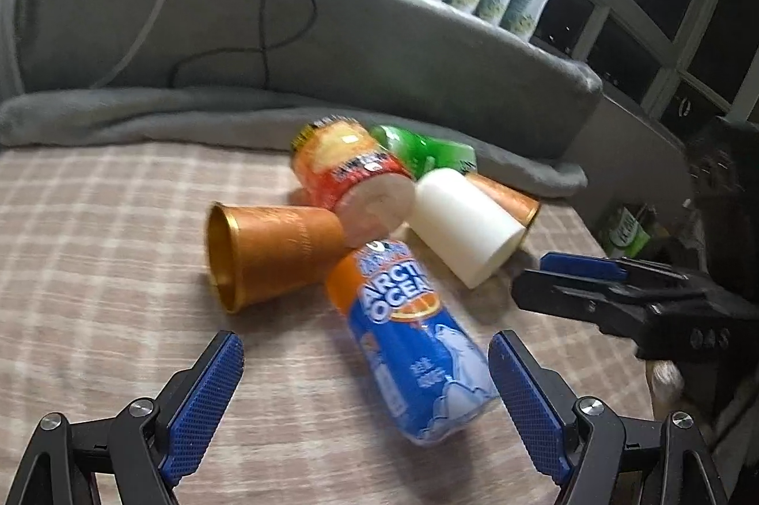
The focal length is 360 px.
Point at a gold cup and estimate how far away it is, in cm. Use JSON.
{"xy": [262, 252], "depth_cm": 19.8}
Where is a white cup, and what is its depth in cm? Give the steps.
Location: (454, 218)
Edge pixels: (433, 249), (487, 196)
Size in the image = sqrt((487 - 433)^2 + (249 - 196)^2) = 76 px
True size: about 6.6 cm
Distance = focal length * true size / size in the image = 360 * 6.6 / 76 = 31.3 cm
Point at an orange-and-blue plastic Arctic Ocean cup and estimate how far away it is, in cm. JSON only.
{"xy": [432, 377], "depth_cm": 17.0}
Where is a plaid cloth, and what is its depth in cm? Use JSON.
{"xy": [67, 293], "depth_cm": 18.1}
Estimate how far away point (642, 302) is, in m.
0.109
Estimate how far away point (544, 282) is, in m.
0.141
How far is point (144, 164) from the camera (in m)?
0.294
